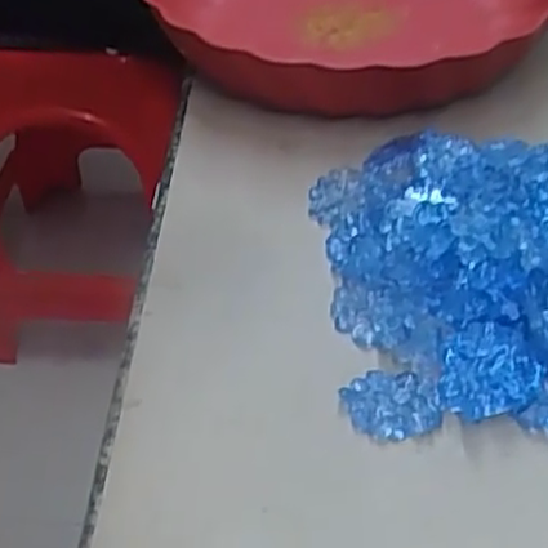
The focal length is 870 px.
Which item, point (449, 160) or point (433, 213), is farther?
point (449, 160)

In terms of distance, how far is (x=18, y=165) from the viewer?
1.501 metres

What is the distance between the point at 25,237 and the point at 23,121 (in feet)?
2.176

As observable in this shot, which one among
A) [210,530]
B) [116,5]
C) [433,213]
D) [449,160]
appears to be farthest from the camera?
[116,5]

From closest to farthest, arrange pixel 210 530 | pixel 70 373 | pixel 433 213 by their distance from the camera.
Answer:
pixel 210 530, pixel 433 213, pixel 70 373

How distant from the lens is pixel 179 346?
1.172 feet

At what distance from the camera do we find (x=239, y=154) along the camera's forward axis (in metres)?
0.447

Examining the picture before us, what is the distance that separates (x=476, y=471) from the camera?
0.308m

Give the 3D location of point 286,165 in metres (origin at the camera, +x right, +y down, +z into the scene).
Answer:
(0.006, -0.053, 0.433)

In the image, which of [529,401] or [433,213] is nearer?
[529,401]

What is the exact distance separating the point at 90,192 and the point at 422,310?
126.1cm

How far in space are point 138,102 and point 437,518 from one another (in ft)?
2.531

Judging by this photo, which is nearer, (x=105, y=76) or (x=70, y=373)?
(x=105, y=76)

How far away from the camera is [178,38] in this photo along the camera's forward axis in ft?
1.446

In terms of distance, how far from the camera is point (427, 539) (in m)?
0.291

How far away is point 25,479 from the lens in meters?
1.342

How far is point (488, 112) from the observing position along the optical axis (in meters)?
0.463

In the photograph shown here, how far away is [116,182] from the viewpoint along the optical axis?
1.510 metres

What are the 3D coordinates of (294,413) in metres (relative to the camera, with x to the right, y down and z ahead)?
(0.008, 0.052, 0.329)

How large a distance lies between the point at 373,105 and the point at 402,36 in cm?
8.3

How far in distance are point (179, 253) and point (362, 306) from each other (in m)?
0.091

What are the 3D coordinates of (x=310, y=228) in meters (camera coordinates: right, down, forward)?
(0.016, -0.021, 0.399)

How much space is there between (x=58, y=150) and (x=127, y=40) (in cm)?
54.5
